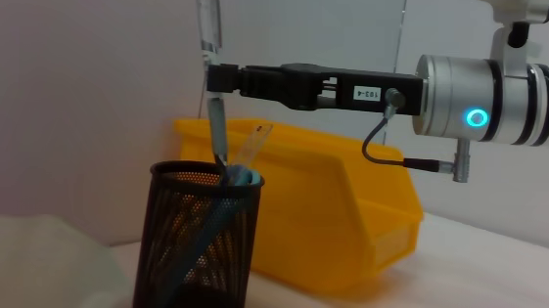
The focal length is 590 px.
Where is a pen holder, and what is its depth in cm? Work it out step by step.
Position in the image: (201, 220)
Endpoints: (143, 231), (253, 246)
Size in the image = √((253 - 143)² + (246 - 231)²) = 111 px
True size ≈ 7.7 cm
Depth = focal length · true size / size in the image = 590 · 7.7 / 111 = 40.9 cm
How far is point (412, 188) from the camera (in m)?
0.606
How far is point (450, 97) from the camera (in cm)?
41.1
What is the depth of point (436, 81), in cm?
41.3
